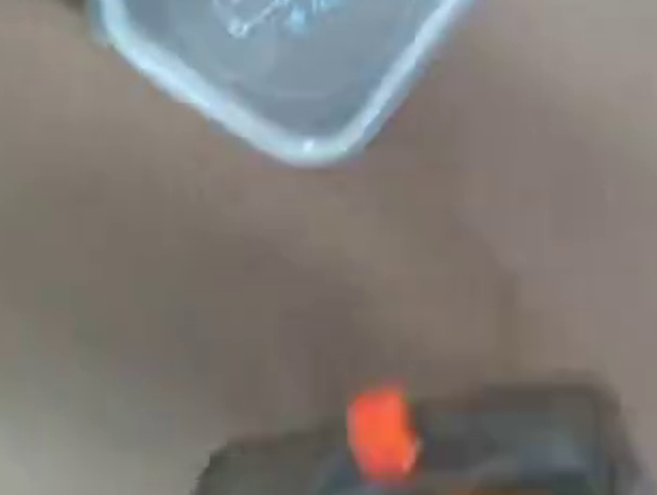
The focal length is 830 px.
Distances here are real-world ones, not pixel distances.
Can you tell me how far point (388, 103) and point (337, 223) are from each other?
53mm

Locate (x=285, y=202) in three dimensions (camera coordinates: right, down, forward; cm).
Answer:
(-1.7, -1.7, 33.0)

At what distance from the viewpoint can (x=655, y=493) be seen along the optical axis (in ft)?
1.208

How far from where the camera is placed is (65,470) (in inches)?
15.76

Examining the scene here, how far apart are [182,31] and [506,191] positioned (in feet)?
0.441

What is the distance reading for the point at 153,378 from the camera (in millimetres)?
372

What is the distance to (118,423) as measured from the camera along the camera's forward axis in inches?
15.15

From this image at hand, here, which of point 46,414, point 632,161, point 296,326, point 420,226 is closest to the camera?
point 632,161

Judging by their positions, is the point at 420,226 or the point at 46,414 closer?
the point at 420,226

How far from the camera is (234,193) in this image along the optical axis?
0.331 meters

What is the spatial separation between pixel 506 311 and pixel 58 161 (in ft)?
0.623

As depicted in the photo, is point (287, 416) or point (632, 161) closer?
point (632, 161)

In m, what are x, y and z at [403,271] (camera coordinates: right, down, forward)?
(0.031, 0.010, 0.336)

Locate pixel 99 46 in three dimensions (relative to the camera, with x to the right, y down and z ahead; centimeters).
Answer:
(-8.5, -7.4, 31.2)

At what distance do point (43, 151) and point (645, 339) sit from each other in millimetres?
255

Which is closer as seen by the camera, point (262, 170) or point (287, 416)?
point (262, 170)

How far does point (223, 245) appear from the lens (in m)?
0.340

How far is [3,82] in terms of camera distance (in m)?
0.322

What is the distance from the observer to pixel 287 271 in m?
0.342

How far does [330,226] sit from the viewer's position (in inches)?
13.07

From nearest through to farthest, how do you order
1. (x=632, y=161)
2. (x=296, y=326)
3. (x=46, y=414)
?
(x=632, y=161) → (x=296, y=326) → (x=46, y=414)

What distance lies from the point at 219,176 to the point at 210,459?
141 millimetres

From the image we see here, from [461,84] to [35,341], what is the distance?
0.709 feet
